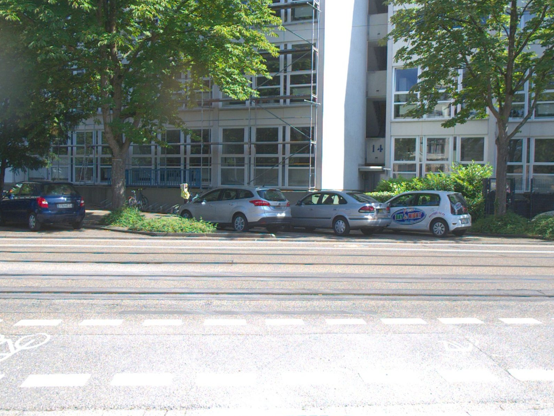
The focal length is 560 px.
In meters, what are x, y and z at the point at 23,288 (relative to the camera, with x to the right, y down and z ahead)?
(-3.66, 1.11, 8.18)

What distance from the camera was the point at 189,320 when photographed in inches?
263

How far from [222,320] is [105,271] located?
392cm

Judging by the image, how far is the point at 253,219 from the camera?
1775 centimetres

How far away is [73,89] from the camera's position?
69.2 feet

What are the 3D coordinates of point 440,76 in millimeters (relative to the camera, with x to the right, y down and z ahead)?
(5723, -4391, 19747)

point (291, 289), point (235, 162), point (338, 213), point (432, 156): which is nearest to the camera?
point (291, 289)

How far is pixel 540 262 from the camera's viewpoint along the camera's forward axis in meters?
11.8

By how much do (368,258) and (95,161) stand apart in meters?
22.9

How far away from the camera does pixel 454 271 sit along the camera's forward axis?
10411 mm

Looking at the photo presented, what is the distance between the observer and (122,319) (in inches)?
262

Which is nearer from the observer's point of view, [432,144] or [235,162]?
[235,162]

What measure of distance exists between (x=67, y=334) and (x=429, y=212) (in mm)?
14461

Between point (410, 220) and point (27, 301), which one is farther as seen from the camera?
point (410, 220)

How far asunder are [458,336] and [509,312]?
1552 mm

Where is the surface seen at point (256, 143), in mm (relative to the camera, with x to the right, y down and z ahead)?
(-959, -2917, 26678)

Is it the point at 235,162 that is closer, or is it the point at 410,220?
the point at 410,220

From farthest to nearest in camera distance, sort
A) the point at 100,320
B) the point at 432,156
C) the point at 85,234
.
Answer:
the point at 432,156, the point at 85,234, the point at 100,320

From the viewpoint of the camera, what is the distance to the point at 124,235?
1680 centimetres

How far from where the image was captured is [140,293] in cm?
806

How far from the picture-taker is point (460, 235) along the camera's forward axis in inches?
760

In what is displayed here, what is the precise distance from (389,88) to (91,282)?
26.0m

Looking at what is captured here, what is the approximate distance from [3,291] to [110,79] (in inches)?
524
